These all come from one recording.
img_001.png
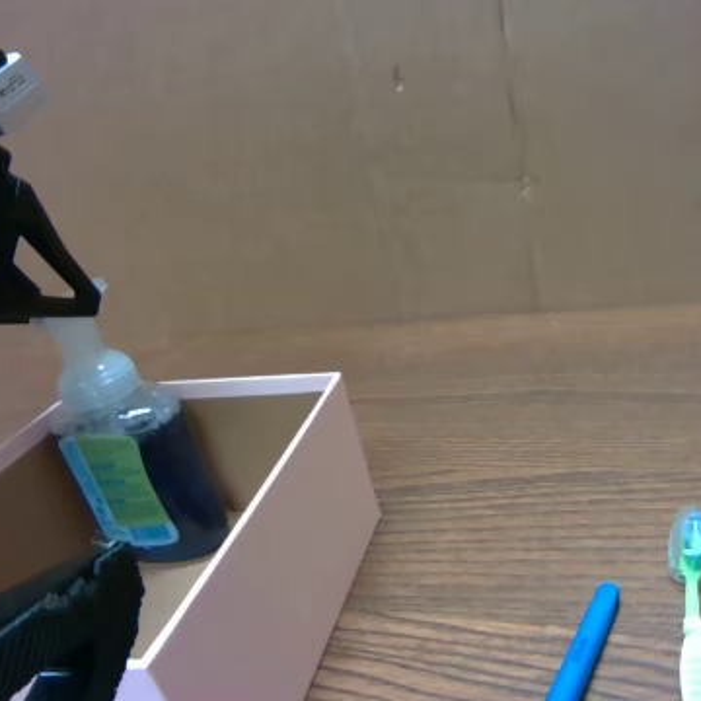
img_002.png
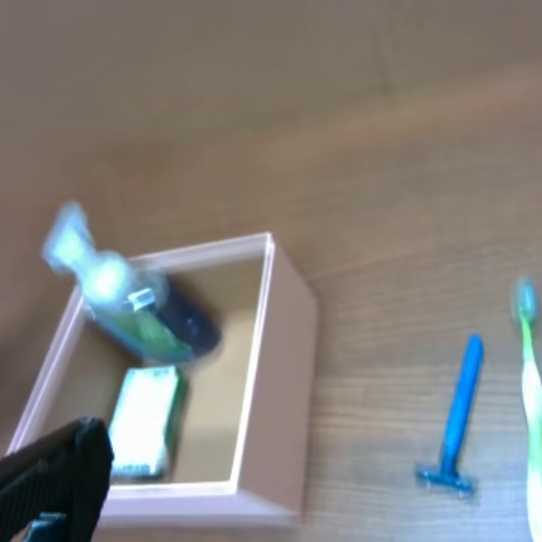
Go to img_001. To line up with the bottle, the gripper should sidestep left.
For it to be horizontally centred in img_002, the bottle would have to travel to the right.
